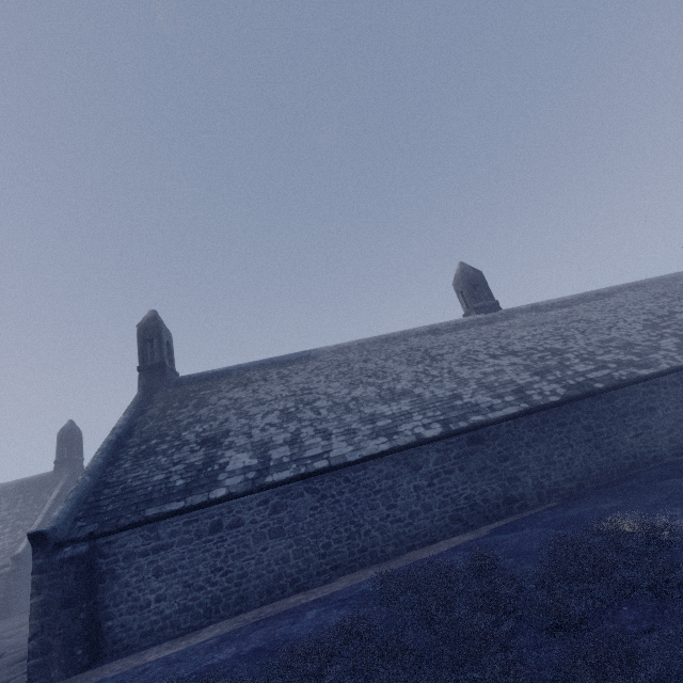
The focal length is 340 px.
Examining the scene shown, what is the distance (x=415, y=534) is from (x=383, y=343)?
1046cm

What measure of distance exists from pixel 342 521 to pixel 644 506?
7511 millimetres

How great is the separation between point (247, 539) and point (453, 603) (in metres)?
6.21

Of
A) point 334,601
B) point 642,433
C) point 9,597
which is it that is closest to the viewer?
point 334,601

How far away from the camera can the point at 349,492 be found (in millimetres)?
10273

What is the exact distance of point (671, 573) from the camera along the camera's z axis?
4.65 metres

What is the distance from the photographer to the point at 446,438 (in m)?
11.2

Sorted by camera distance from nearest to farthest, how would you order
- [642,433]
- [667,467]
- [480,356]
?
[667,467]
[642,433]
[480,356]

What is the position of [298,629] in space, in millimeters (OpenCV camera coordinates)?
(-864, 5751, 6828)

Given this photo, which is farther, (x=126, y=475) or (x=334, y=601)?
(x=126, y=475)

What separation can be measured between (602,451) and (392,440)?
730cm

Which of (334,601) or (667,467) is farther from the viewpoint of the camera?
(667,467)

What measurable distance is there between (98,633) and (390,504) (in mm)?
8007

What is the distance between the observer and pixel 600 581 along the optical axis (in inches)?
191

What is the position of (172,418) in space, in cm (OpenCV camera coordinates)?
(-683, 312, 1378)

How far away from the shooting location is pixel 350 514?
10047 mm

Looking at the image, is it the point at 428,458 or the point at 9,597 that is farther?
the point at 9,597

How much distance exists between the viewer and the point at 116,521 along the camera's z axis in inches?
366

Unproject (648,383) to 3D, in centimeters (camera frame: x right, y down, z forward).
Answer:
(1159, 159, 1290)

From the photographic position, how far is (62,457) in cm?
2905

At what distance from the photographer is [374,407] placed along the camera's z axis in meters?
12.9

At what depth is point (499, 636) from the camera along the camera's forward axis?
4246mm

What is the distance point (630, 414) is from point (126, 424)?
19016 mm
